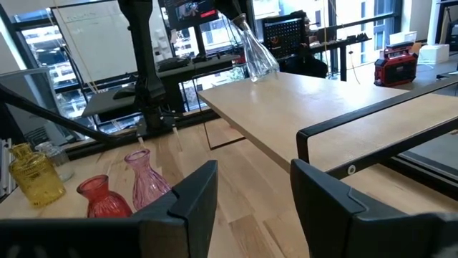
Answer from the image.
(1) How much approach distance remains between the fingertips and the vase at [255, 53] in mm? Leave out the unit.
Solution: 394
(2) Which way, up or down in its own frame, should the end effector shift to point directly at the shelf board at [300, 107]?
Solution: down
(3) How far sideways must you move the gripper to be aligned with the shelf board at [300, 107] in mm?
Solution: right 74
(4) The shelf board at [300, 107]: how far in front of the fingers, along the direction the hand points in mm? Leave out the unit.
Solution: 188
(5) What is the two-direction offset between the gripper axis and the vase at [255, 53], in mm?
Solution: right 32 / up 35
